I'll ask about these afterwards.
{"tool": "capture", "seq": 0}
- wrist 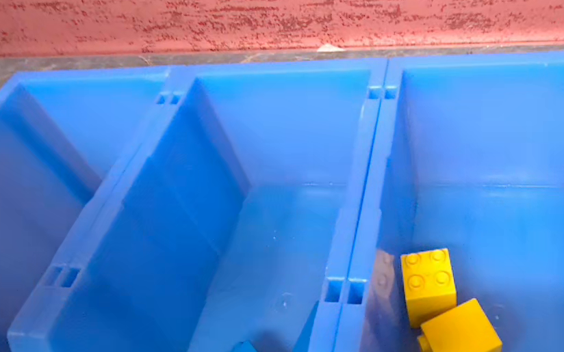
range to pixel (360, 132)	28 cm
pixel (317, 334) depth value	20 cm
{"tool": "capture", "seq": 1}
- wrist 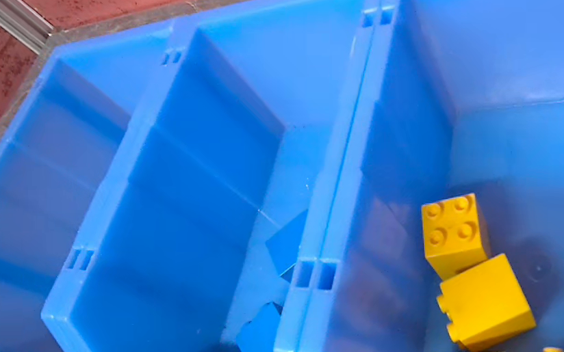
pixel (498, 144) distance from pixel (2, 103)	77 cm
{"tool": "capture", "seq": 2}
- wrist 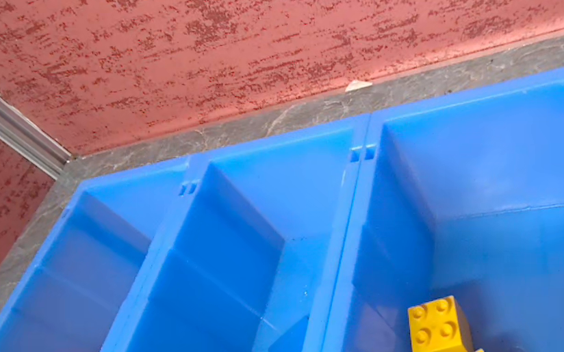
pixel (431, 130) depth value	30 cm
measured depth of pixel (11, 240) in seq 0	41 cm
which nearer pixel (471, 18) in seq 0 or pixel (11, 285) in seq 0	Pixel (11, 285) in seq 0
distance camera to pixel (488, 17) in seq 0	49 cm
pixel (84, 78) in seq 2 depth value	74 cm
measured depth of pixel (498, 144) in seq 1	29 cm
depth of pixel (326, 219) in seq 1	20 cm
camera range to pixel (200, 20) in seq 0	63 cm
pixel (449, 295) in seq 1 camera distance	23 cm
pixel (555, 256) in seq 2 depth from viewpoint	29 cm
